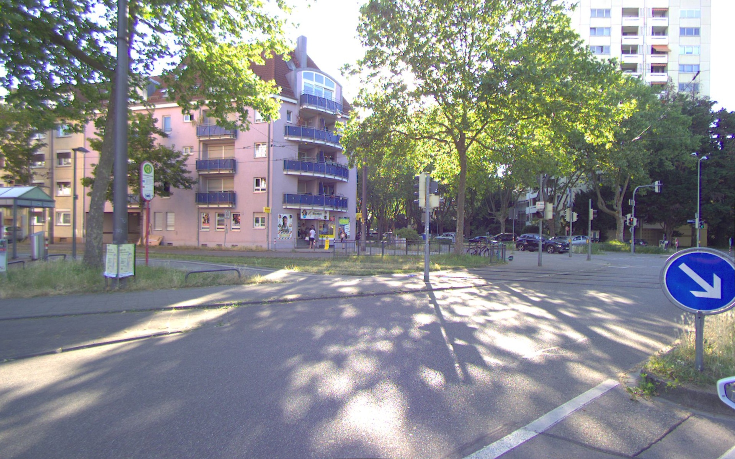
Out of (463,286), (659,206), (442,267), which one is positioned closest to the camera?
(463,286)

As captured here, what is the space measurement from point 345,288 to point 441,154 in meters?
15.5

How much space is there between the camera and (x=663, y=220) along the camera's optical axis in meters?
50.6

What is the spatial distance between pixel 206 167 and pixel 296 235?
30.7 ft

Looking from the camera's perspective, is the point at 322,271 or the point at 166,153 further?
the point at 166,153

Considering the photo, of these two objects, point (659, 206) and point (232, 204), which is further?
point (659, 206)

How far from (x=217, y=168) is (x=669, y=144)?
44.3 m

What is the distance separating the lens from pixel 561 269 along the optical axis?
53.3 feet

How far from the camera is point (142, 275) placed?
11461 millimetres

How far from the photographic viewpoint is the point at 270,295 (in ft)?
29.1

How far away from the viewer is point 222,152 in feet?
107

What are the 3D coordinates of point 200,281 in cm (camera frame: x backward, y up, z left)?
(-1113, -139, 503)

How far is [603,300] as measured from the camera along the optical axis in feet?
29.3

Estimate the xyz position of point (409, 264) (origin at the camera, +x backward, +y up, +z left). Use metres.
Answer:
(-17.06, -1.39, -1.78)

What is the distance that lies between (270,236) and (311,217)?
178 inches

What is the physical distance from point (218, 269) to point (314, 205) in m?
19.4

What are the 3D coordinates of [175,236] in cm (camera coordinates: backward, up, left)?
(-3303, -34, 1706)

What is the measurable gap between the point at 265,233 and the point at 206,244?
442cm

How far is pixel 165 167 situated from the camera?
33.3 m

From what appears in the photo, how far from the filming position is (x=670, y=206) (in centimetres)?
5263

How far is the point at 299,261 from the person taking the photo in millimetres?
18170

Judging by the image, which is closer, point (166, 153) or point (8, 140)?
point (166, 153)

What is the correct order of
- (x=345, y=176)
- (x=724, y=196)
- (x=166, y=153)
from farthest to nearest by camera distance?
1. (x=724, y=196)
2. (x=345, y=176)
3. (x=166, y=153)
